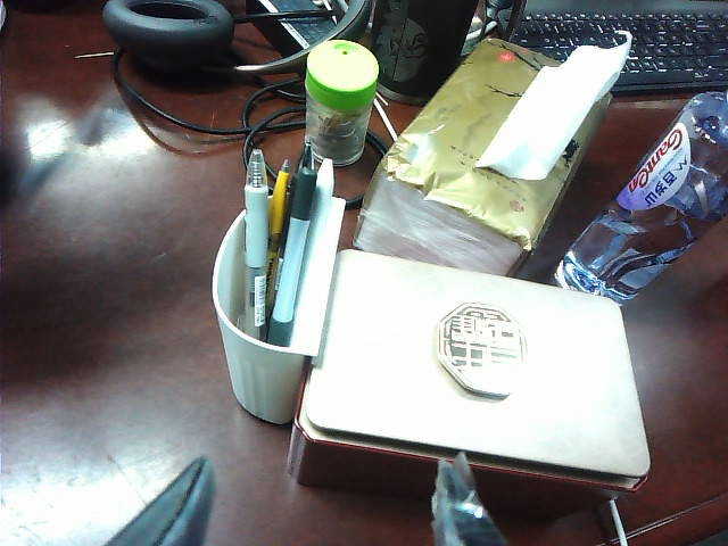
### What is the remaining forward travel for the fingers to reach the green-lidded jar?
Around 30.3 centimetres

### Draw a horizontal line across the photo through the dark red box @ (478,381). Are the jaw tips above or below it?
Below

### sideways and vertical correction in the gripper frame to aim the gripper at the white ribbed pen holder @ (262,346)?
3.8 centimetres left and 5.7 centimetres down

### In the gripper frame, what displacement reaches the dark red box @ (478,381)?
5.4 centimetres right, 7.8 centimetres down and 10.7 centimetres forward

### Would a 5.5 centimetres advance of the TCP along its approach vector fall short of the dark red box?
Yep

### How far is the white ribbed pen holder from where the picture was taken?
Around 21.5 centimetres

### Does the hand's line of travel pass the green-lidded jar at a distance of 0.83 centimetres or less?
Nope

